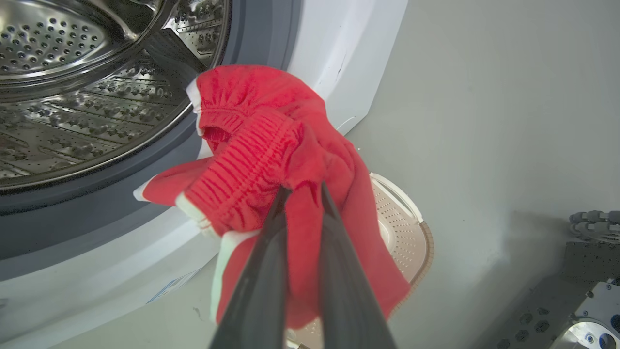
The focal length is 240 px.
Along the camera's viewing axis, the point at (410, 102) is 61.2 centimeters out.
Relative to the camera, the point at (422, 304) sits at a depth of 51.4 centimeters.
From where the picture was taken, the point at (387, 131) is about 60.4 centimeters away.
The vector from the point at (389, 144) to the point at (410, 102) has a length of 12.7 centimeters.
